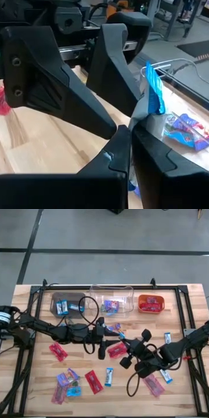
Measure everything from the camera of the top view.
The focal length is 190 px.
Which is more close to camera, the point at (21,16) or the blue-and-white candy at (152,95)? The blue-and-white candy at (152,95).
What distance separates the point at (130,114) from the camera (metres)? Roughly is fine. 0.13 m.
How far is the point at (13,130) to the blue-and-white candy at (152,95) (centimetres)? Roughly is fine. approx 33 cm
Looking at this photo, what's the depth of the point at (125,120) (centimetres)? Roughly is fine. Estimated at 41 cm.
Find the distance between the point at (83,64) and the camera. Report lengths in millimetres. Around 174 mm.
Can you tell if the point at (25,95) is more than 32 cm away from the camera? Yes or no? No
